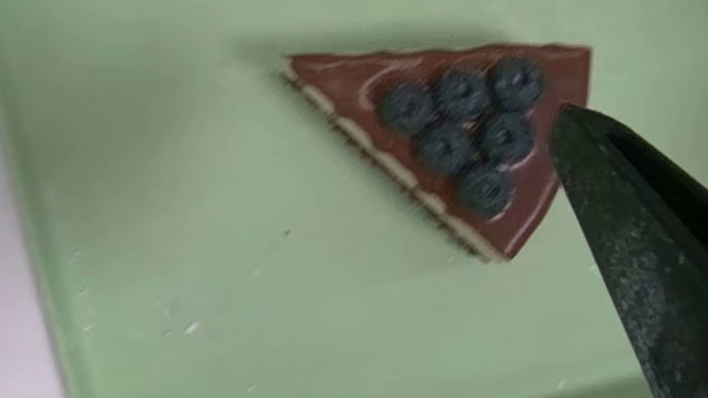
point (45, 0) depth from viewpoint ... 0.261 m
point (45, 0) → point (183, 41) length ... 0.054 m
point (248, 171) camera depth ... 0.274 m
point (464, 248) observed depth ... 0.284 m
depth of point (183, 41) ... 0.268 m
